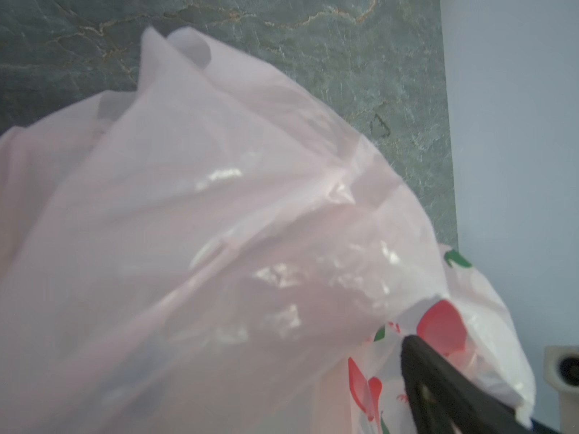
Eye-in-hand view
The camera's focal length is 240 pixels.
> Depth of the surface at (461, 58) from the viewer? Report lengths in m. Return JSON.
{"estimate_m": 0.510}
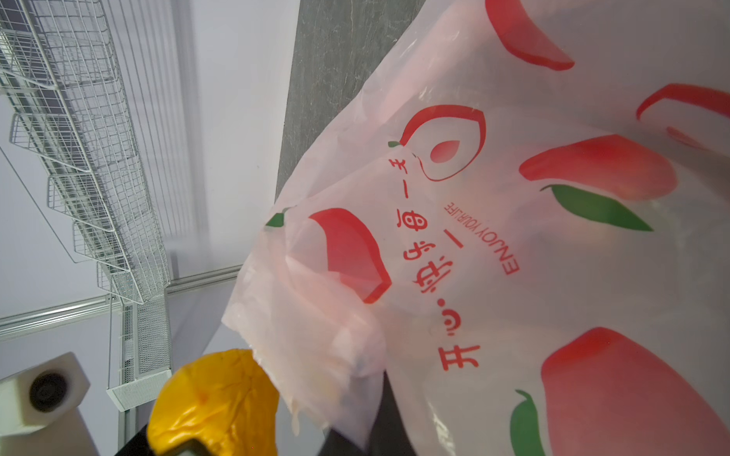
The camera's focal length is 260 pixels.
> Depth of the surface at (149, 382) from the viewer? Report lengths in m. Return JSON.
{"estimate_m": 0.570}
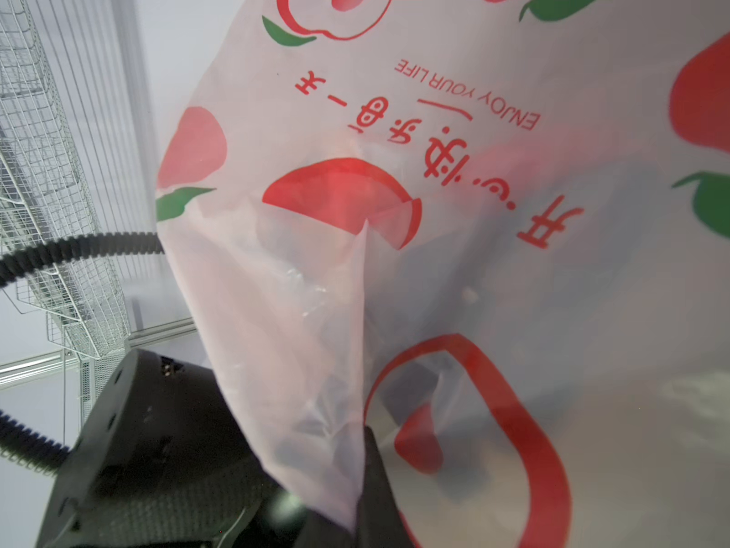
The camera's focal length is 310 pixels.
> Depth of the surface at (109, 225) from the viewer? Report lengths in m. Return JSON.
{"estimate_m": 0.575}
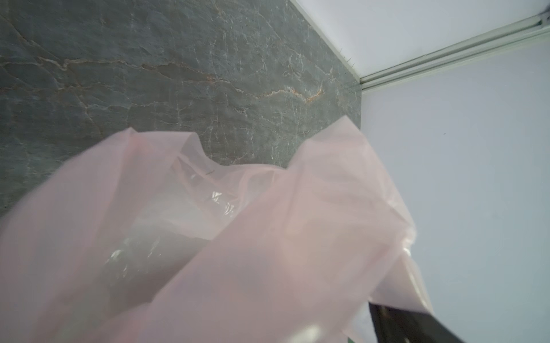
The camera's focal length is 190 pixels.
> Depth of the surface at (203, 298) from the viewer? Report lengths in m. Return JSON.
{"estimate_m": 0.088}
